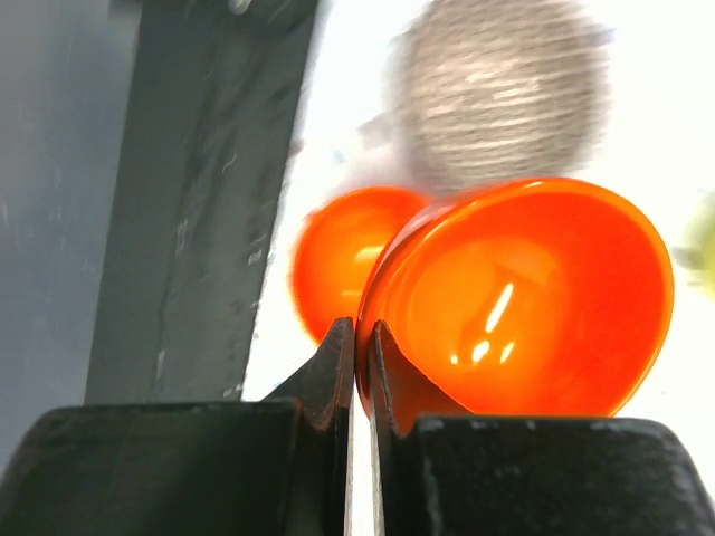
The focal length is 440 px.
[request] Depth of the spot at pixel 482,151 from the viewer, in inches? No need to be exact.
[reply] 11
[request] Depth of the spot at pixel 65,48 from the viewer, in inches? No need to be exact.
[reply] 11
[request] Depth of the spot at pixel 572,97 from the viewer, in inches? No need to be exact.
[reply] 10
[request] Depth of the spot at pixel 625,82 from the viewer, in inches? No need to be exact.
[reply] 12
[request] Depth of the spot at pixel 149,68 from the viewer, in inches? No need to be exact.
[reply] 11
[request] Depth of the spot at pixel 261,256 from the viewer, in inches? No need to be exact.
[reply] 12
